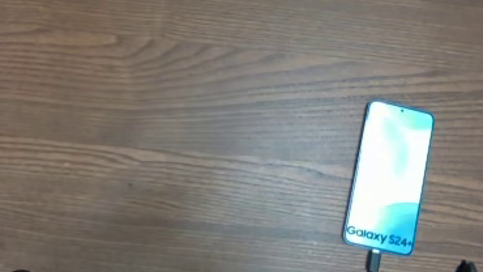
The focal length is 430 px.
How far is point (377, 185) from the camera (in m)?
0.452
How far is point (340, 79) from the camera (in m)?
0.474
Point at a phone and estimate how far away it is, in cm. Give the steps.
Position in the image: (394, 147)
Endpoints: (376, 249), (403, 106)
Apparent span = √((403 − 376)² + (249 − 106)²) = 146 px
Physical span ≈ 15.6 cm
Distance = focal length × physical span / apparent span = 430 × 15.6 / 146 = 45.9 cm
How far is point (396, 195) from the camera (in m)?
0.451
